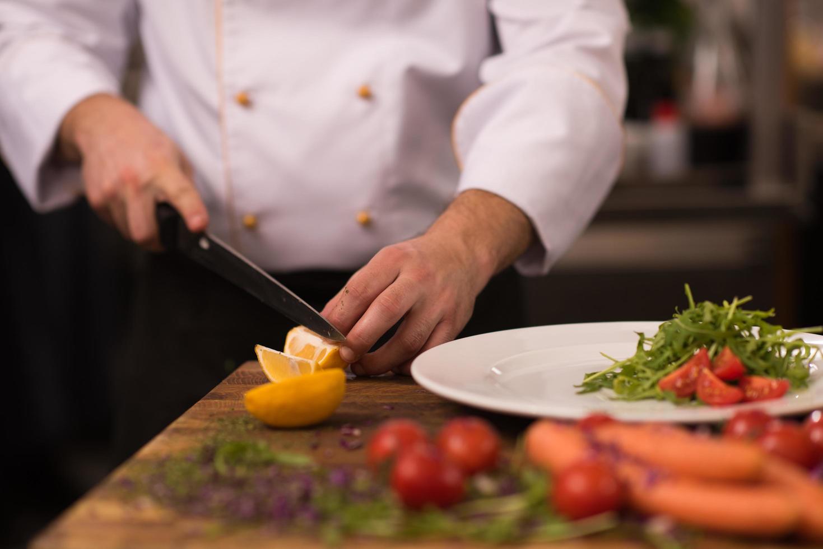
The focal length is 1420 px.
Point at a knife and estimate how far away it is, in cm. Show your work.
Pixel: (238, 270)
Opposite edges: (156, 214), (343, 339)
Span in pixels = √((343 - 156)² + (339 - 214)²) = 225 px
Real span ≈ 18.2 cm
Depth = focal length · real span / span in pixels = 1420 · 18.2 / 225 = 114.9 cm
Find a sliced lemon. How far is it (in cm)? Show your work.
Pixel: (297, 399)
Opposite edges: (246, 409), (345, 387)
Span in pixels = √((345 - 246)² + (409 - 387)²) = 101 px
Real span ≈ 6.7 cm
Depth = focal length · real span / span in pixels = 1420 · 6.7 / 101 = 94.2 cm
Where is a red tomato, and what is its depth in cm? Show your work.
Pixel: (426, 478)
Opposite edges: (394, 466), (463, 492)
Span in pixels = √((463 - 394)² + (492 - 466)²) = 74 px
Real span ≈ 4.0 cm
Depth = focal length · real span / span in pixels = 1420 · 4.0 / 74 = 76.8 cm
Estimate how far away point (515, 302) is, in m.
1.450
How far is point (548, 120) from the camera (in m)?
1.257
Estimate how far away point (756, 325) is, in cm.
102.3
